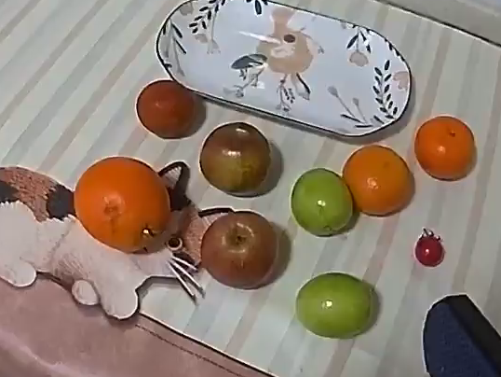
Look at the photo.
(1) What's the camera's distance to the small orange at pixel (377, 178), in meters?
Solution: 0.490 meters
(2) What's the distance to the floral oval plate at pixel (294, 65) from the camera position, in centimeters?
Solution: 62.0 centimeters
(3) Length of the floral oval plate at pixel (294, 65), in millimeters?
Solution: 281 millimeters
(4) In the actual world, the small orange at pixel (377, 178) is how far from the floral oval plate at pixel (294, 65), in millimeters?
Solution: 181 millimeters
